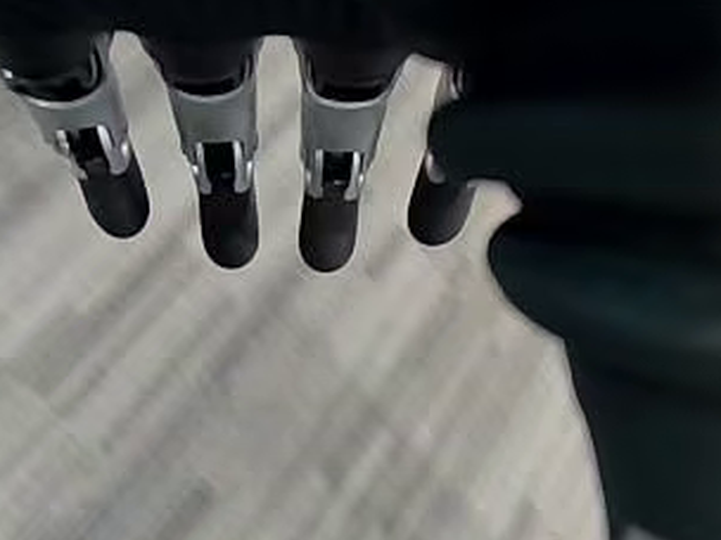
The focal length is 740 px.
Query: If you measured straight from the spot at pixel <281, 538> to the spot at pixel <482, 119> with a ruler, what would you get?
Options: 142.9 cm | 68.7 cm
Result: 68.7 cm
Query: Okay, the spot at pixel <250, 474> versus the spot at pixel <470, 349>: which one's closer to the camera?
Options: the spot at pixel <470, 349> | the spot at pixel <250, 474>
Result: the spot at pixel <250, 474>
Query: Distance of the spot at pixel <115, 403> from the lens?
Options: 62.4 cm | 280.5 cm | 103.0 cm | 169.9 cm
Result: 62.4 cm
Query: For this image, determine the depth of the spot at pixel <641, 422>.
Options: 6.2 cm | 12.1 cm
Result: 6.2 cm
Query: Estimate the distance that separates the spot at pixel <470, 349> and the spot at pixel <641, 422>.
Options: 137.8 cm | 82.1 cm
Result: 82.1 cm
Query: What is the depth value of the spot at pixel <482, 119>?
Options: 3.0 cm | 13.5 cm | 28.7 cm | 6.3 cm
Result: 6.3 cm
